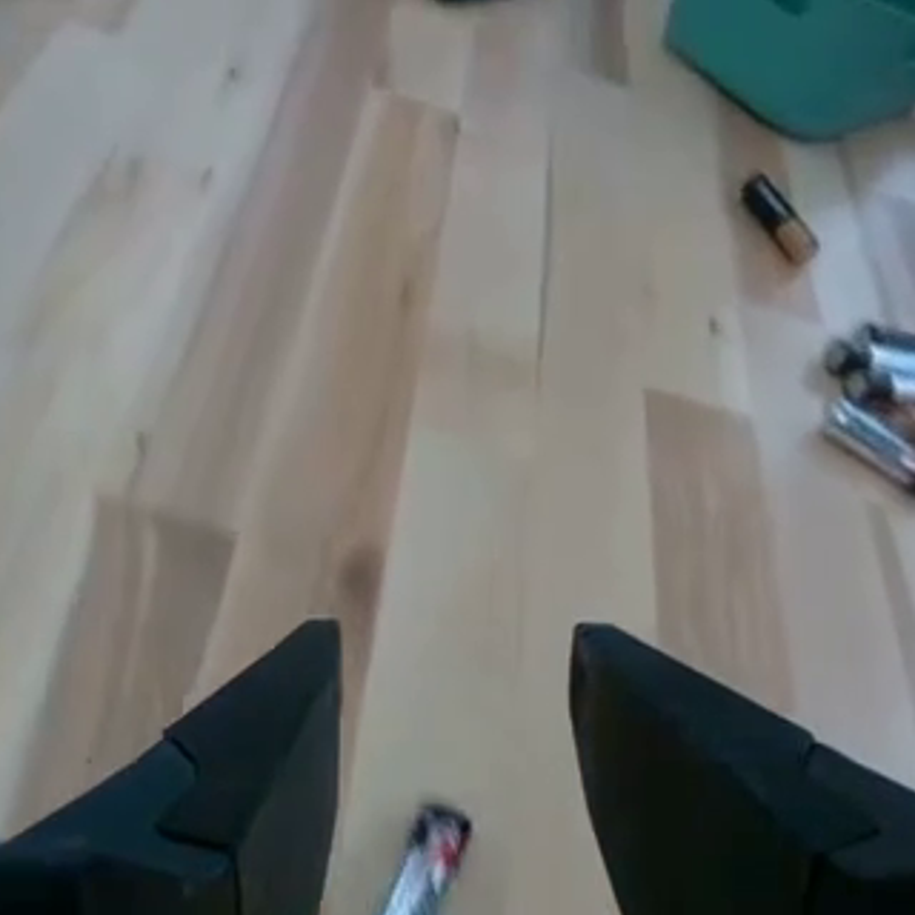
Is my end effector aligned on the loose battery at [410, 879] inside 40 millimeters? (yes/no)
no
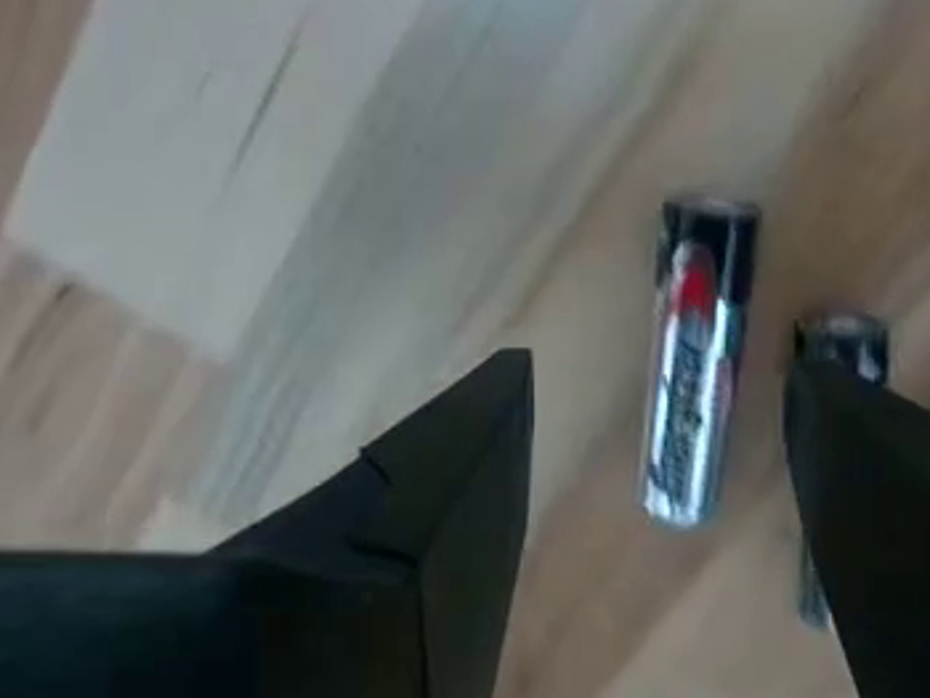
Is my end effector aligned on the silver-and-red battery at [697, 388] inside 30 millimeters? (yes/no)
yes
